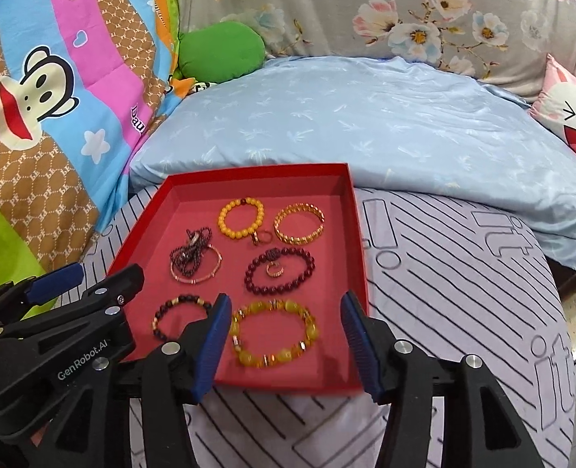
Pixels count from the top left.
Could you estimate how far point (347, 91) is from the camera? 52.7 centimeters or so.
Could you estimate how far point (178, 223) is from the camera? 31.3 centimeters or so.
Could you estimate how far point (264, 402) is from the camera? 16.0 centimeters or so.
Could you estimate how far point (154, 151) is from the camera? 40.9 centimeters or so.
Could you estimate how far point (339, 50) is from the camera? 79.8 centimeters or so.
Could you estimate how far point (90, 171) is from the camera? 31.2 centimeters or so.
